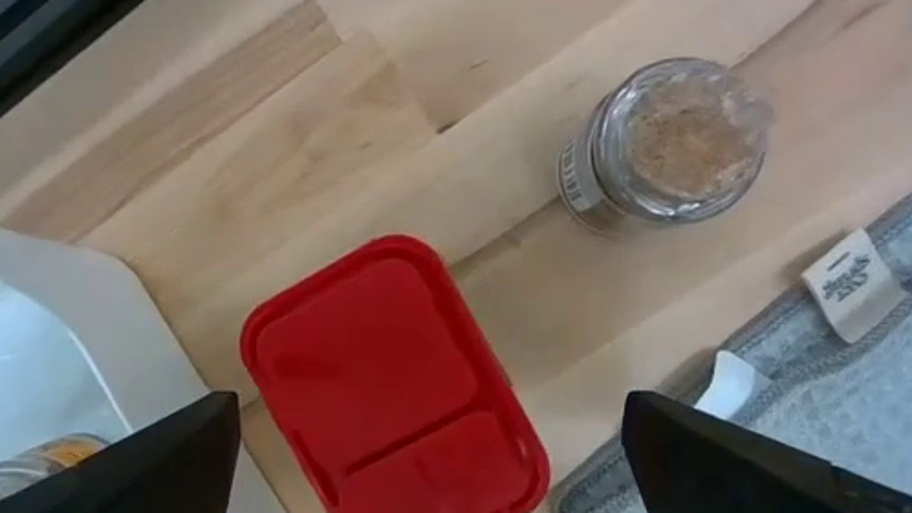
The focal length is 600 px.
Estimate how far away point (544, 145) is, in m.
0.193
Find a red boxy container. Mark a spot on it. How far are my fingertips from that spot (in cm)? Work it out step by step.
Where the fingertips would meet: at (435, 415), depth ≈ 11.0 cm
Red boxy container: at (401, 422), depth ≈ 12.3 cm
Ahead = object depth - fingertip depth = 12.3 - 11.0 = 1.3 cm
Right of the fingertips ≈ -0.6 cm
Down from the fingertips ≈ 0.4 cm
Distance = √(ahead² + right² + down²) = √(1.3² + (-0.6)² + 0.4²) = 1.5 cm
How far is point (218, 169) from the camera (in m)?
0.207
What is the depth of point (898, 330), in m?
0.179
